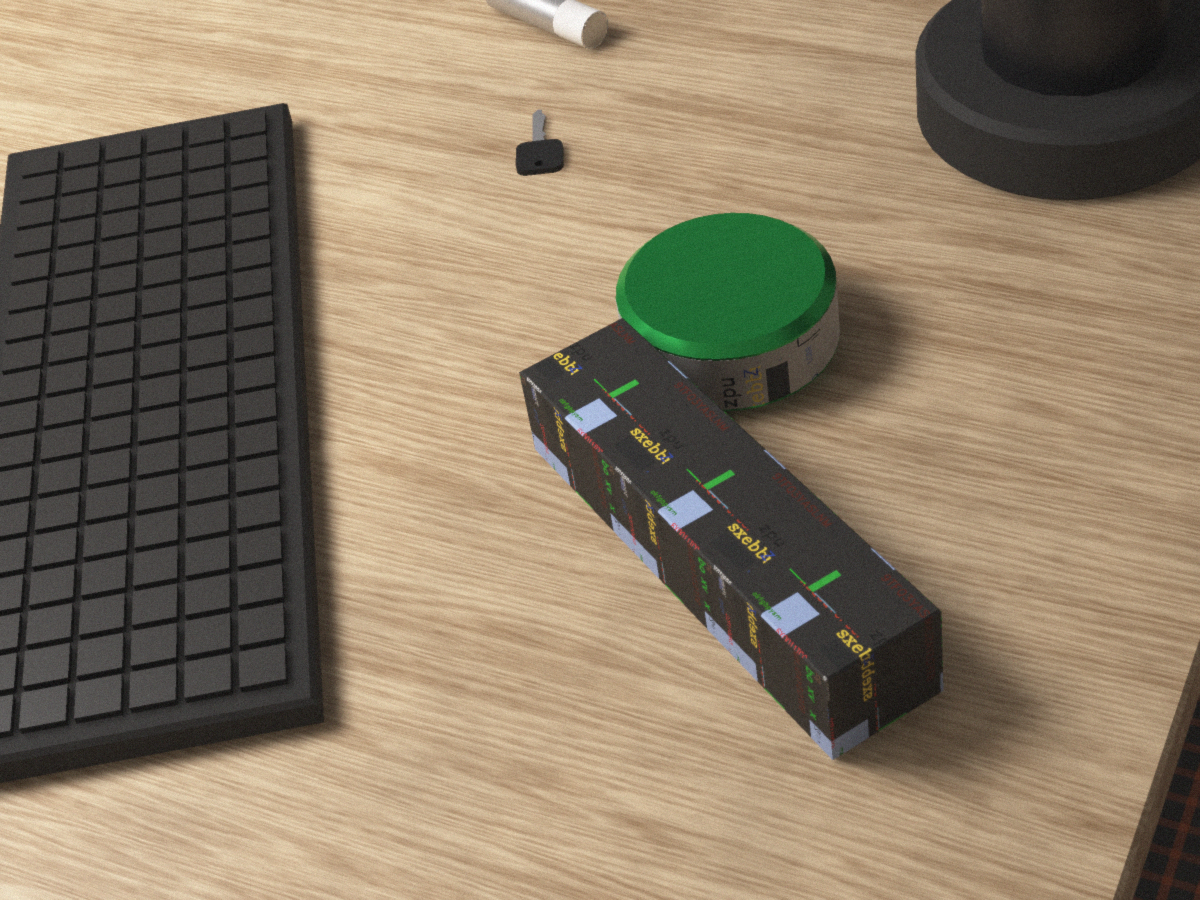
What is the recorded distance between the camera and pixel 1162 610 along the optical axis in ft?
2.358

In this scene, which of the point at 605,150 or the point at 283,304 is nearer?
the point at 283,304

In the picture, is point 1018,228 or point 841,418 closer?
point 841,418

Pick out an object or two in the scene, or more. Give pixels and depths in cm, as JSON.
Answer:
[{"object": "keyboard", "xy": [154, 446], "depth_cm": 81.6}, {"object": "key", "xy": [539, 151], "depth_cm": 94.2}]

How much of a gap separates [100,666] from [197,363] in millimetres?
155

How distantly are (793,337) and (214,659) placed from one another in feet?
0.791

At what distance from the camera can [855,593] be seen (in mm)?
686

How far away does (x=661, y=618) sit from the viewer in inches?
29.31

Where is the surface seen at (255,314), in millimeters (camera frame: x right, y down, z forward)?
(-140, -55, 865)

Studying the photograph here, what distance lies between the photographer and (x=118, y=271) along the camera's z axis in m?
0.896

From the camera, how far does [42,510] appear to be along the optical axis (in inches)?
31.44

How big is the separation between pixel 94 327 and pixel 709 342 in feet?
0.863

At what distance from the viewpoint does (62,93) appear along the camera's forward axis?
1.030 m

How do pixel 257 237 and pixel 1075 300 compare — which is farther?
pixel 257 237

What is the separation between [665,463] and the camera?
739 millimetres

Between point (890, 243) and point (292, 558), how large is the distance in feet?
0.920

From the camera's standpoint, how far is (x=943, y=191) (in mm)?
892

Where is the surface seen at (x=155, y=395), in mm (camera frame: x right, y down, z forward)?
(-174, -21, 837)
